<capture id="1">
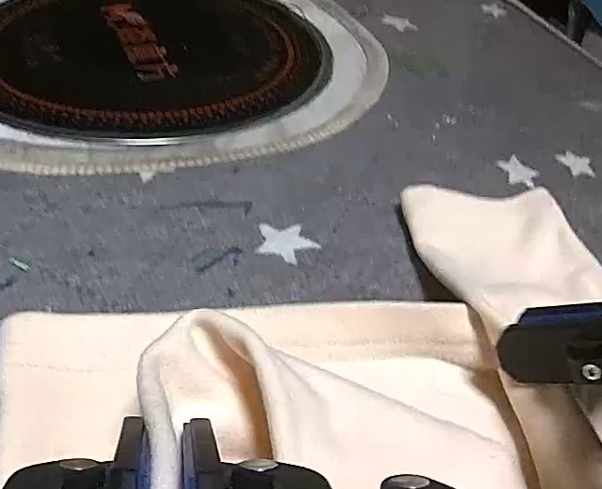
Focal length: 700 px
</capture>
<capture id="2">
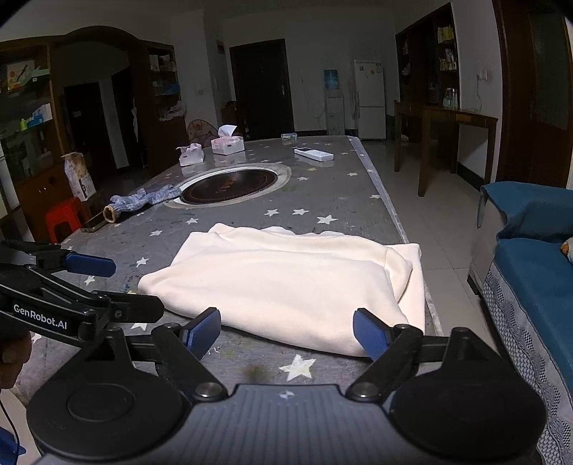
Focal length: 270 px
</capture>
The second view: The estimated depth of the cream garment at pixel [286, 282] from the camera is 24.5 cm.
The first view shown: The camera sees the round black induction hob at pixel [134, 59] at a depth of 38.8 cm.
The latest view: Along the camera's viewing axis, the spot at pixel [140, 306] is 15.4 cm out.
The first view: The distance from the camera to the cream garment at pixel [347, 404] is 18.4 cm.
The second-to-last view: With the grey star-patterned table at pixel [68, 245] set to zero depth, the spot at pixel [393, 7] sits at 24.6 cm.
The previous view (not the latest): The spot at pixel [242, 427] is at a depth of 17.5 cm.
